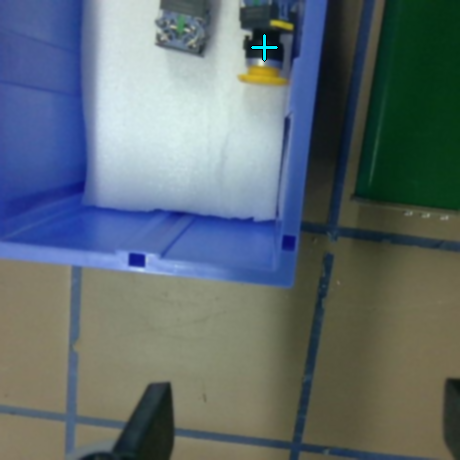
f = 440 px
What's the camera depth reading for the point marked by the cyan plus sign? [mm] The depth is 330 millimetres.
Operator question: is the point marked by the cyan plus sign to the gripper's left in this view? yes
